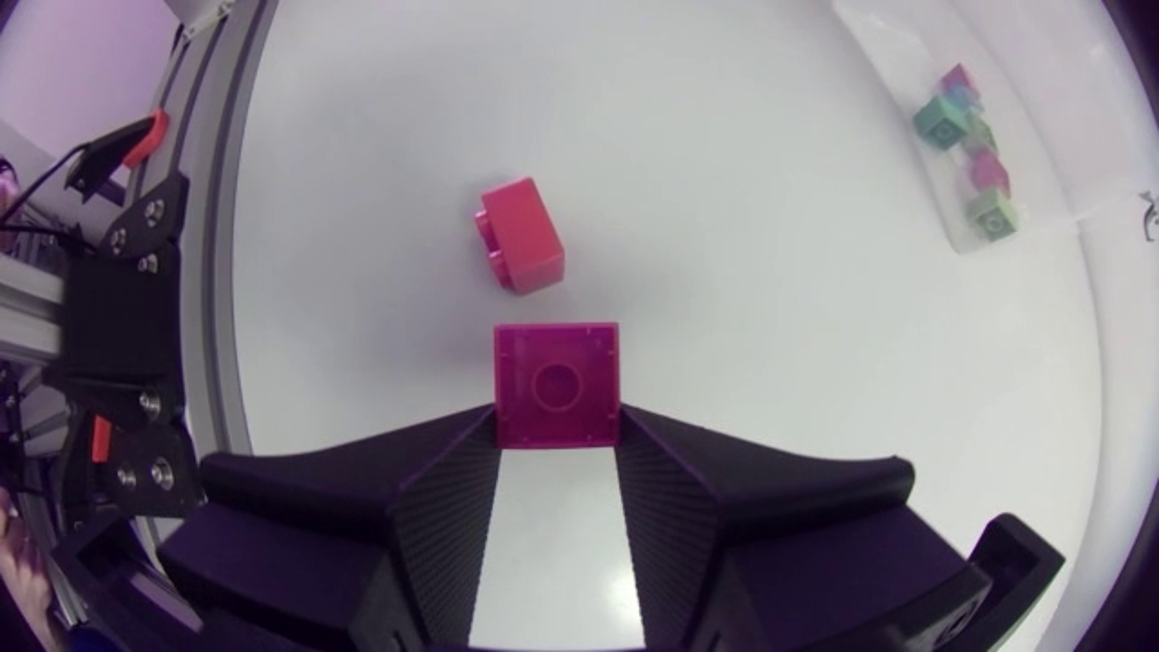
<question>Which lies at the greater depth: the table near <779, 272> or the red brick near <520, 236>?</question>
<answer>The table is farther.</answer>
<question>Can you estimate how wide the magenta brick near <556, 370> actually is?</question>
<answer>I'd put it at 0.031 metres.</answer>
